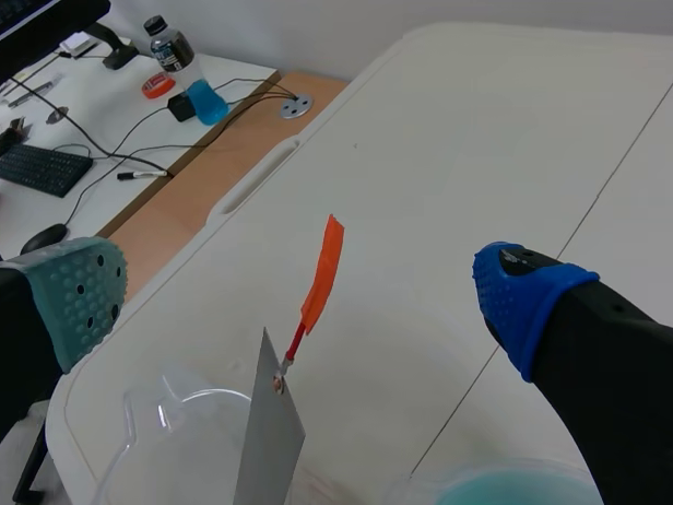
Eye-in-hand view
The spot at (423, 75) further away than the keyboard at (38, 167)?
no
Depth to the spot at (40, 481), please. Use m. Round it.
Its depth is about 1.42 m.
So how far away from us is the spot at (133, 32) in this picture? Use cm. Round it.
That's 136 cm.
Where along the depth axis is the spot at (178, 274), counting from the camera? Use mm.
371 mm.
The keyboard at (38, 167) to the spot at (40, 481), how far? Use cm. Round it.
Straight line: 107 cm.
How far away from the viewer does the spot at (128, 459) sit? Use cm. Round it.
Around 29 cm.
